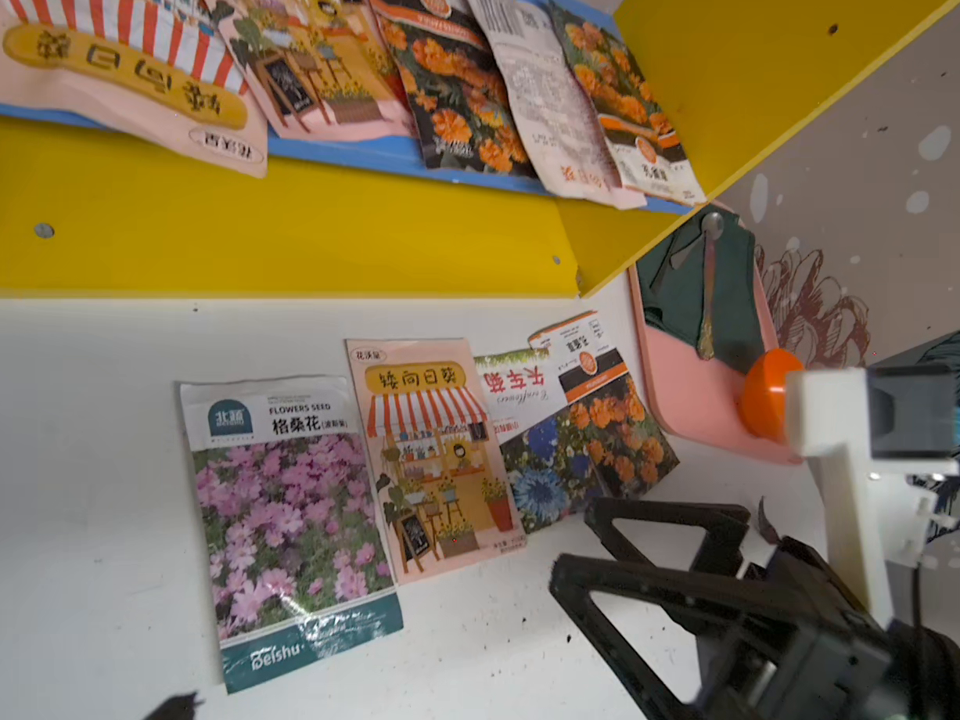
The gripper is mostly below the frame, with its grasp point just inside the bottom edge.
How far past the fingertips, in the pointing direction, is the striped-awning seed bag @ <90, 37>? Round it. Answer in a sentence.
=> Along the gripper's pointing direction, the striped-awning seed bag @ <90, 37> lies ahead of the fingertips by 20 centimetres.
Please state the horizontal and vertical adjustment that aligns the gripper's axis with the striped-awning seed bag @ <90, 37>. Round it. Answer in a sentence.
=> In the gripper frame, pointing the fingers straight at the striped-awning seed bag @ <90, 37> calls for a shift of 15 centimetres left and 12 centimetres up.
